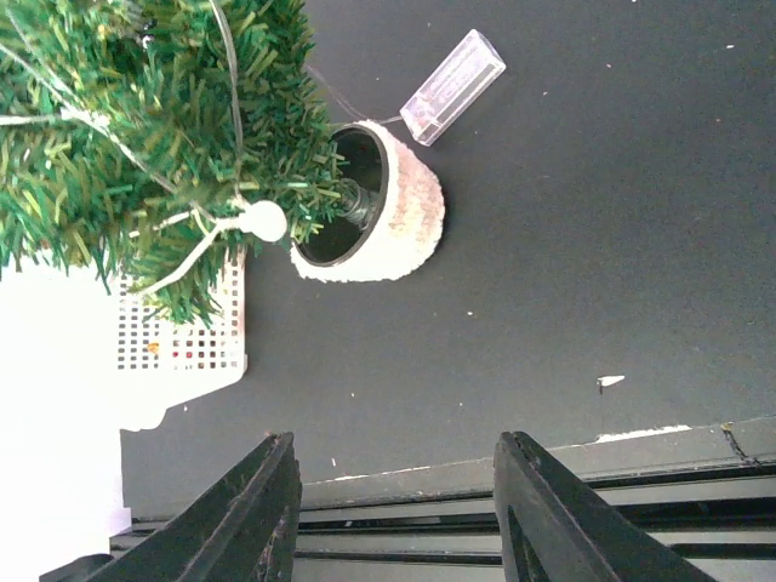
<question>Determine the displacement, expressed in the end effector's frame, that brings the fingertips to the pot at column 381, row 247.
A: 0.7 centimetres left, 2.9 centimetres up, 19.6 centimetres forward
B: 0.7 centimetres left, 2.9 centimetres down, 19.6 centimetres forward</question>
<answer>B</answer>
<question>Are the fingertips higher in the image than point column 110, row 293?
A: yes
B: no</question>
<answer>B</answer>
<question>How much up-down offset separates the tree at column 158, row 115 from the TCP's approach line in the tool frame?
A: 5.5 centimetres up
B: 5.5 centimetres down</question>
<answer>A</answer>
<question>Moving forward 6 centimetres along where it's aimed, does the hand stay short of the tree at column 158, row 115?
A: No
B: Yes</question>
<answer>B</answer>
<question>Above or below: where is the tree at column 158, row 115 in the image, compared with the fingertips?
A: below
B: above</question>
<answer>B</answer>
